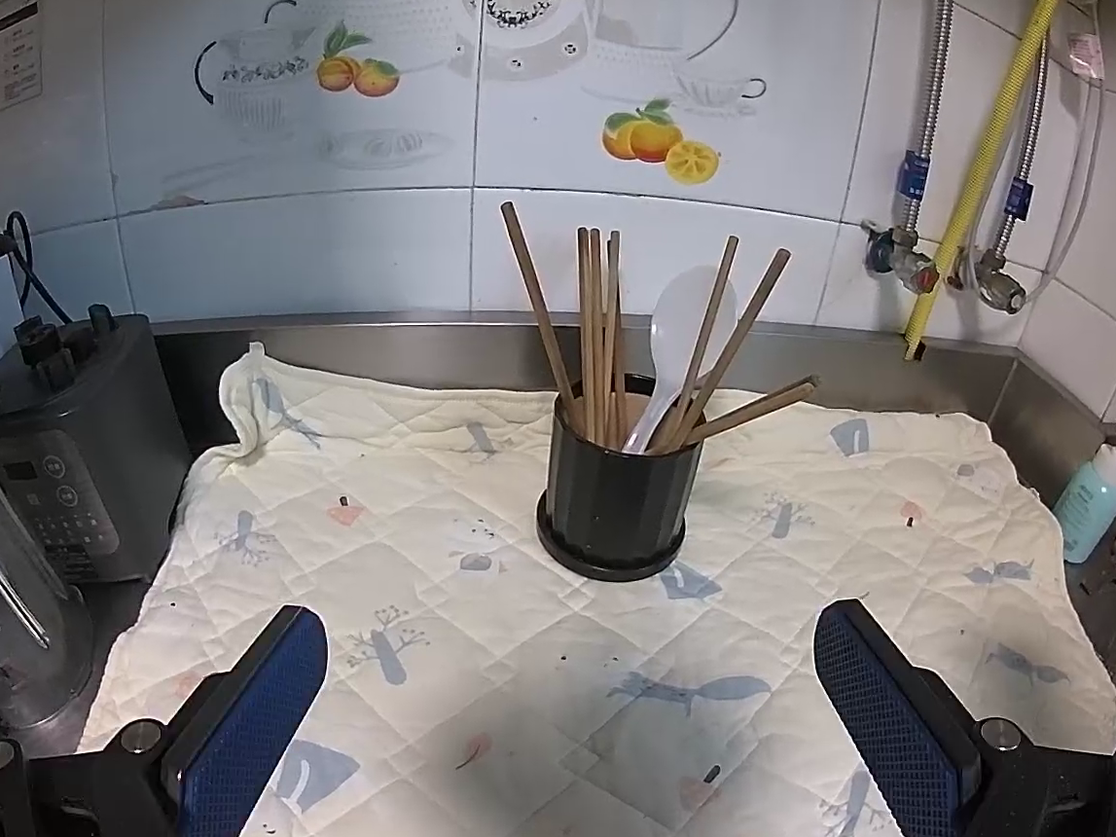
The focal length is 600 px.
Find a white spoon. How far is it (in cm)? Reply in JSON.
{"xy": [682, 303], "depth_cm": 43.4}
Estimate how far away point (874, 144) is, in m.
0.45
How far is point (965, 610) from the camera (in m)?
0.40
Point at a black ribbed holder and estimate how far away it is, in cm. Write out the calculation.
Location: (612, 510)
Opposite edges: (547, 482), (685, 508)
Apparent span = √((685 - 547)² + (508 - 482)²) = 140 px
Real span ≈ 9.7 cm
Depth = focal length · real span / apparent span = 600 · 9.7 / 140 = 41.6 cm
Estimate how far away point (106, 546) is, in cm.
33.2
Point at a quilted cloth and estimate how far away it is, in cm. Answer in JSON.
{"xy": [547, 795], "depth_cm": 28.3}
